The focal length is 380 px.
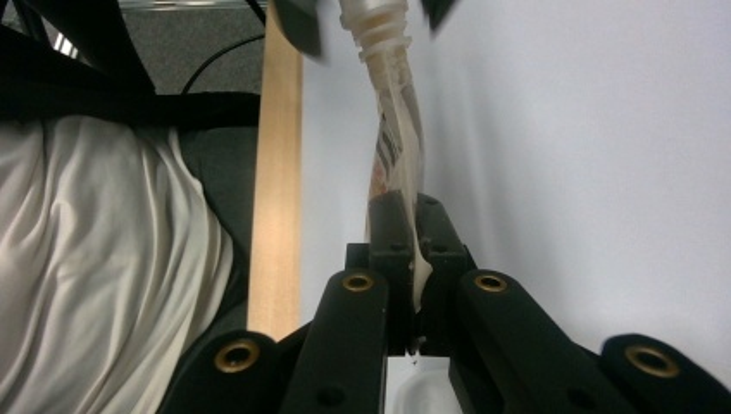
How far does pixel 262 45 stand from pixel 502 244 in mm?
1090

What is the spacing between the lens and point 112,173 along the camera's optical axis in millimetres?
342

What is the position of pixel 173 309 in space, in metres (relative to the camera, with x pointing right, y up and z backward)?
(-0.175, -0.094, -0.340)

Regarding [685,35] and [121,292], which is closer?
[121,292]

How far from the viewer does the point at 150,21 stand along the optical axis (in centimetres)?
120.7

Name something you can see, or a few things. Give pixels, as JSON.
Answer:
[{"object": "soft squeeze pouch", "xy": [395, 147]}]

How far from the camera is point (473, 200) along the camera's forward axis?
33.1 centimetres

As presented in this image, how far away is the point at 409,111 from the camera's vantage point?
0.099m

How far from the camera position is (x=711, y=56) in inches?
14.77

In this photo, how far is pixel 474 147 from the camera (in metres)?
0.349

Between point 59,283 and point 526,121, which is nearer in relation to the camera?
point 59,283

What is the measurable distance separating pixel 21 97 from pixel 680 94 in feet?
1.977

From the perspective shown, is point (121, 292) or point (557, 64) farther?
point (557, 64)

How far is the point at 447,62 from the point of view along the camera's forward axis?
1.253 ft

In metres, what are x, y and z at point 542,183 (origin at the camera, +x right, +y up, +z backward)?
(0.159, 0.020, -0.334)

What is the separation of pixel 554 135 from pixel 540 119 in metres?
0.020

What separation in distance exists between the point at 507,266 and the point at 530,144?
120 millimetres

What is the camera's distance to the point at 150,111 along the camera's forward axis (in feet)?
1.345
